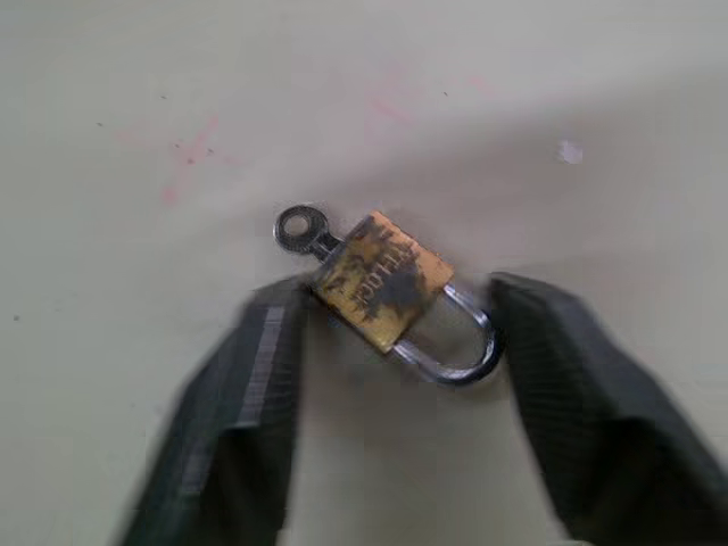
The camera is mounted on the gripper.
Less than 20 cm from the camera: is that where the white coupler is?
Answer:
No white coupler in view, so I can't say.
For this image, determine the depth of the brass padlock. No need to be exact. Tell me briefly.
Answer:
About 10 cm.
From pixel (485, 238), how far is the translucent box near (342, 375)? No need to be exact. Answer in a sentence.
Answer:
I can't find the translucent box in this picture.
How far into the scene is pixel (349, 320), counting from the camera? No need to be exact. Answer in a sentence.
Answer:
Pixel (349, 320) sits about 9 cm away.
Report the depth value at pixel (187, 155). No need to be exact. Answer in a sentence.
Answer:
I'd say 12 cm.
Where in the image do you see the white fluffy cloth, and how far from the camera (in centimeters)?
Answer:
This image doesn't seem to have a white fluffy cloth in it.
